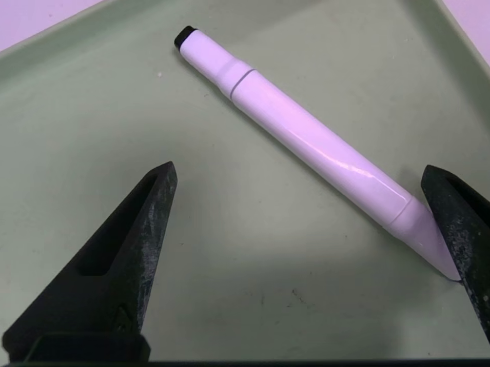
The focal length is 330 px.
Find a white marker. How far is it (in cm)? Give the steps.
Pixel: (366, 185)
Opposite edges: (311, 166), (336, 135)
Size in the image = sqrt((336 - 311)^2 + (166 - 135)^2) = 40 px
Actual size ≈ 1.5 cm
Depth = focal length * actual size / size in the image = 330 * 1.5 / 40 = 12.4 cm
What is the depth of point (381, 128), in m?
0.14
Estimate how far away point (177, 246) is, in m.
0.14
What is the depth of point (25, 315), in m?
0.06
